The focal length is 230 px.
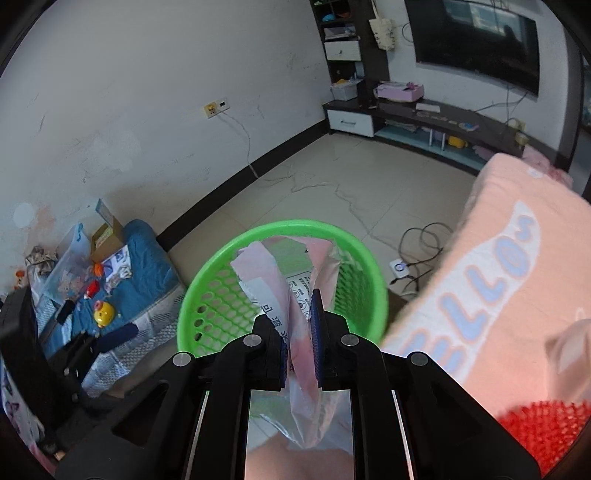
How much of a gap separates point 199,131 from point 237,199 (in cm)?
55.0

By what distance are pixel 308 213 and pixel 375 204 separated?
1.232ft

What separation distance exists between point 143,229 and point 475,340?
1374 millimetres

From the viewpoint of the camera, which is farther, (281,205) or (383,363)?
(281,205)

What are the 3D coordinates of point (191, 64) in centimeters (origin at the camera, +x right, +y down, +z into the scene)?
(-63.5, -103.5, 95.0)

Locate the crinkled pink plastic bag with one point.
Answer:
(296,292)

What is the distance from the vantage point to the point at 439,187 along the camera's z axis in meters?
1.159

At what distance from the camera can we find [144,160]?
1.054m

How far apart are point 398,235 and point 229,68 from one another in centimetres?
142.3

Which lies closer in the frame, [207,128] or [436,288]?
[436,288]

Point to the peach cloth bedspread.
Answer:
(516,229)

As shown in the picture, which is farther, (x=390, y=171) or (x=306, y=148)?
(x=306, y=148)

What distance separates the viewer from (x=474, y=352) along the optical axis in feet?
0.440

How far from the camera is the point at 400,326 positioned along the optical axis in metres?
0.183

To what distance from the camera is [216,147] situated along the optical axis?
4.400 feet

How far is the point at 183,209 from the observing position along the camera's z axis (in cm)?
137.0

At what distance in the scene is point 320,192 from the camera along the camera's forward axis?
1.379m

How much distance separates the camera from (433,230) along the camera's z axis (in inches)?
38.94

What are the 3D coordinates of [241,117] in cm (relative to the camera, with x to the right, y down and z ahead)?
(-38.3, -81.9, 135.4)
